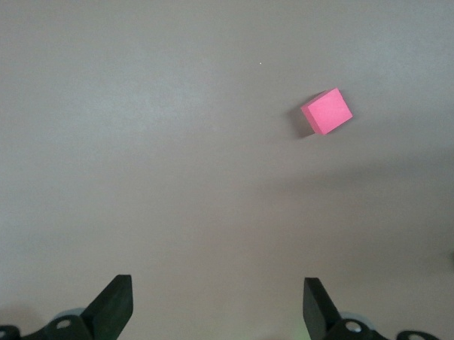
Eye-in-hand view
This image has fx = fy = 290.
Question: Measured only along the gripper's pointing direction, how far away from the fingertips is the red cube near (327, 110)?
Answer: Approximately 36 centimetres.

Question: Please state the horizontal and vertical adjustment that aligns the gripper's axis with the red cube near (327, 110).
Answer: The gripper should go 17 centimetres to the right and 16 centimetres up.

